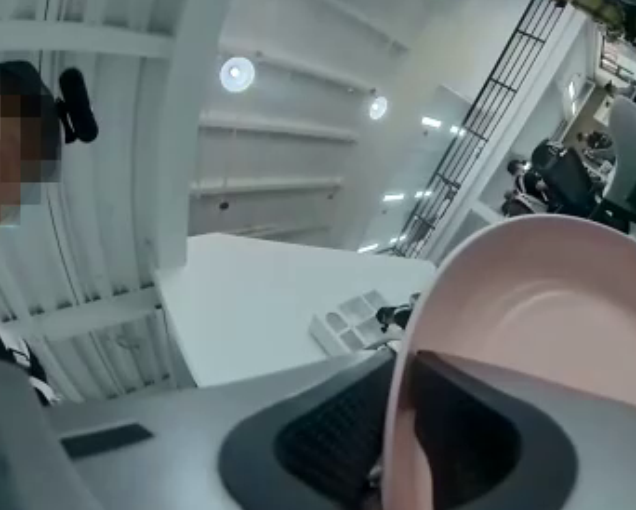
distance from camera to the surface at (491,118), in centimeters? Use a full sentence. In this image, the depth of the surface at (491,118) is roughly 441.6 cm.
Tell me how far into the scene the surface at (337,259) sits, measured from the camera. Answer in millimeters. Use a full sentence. Seen from the camera, the surface at (337,259) lies at a depth of 4124 mm.
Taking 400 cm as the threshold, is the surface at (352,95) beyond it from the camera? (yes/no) yes
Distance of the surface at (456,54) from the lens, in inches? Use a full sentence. From where the picture was taken, the surface at (456,54) is about 175.9 in away.
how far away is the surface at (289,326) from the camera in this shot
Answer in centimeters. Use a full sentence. Looking through the camera, the surface at (289,326) is about 292.8 cm away.
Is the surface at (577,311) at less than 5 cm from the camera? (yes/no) no
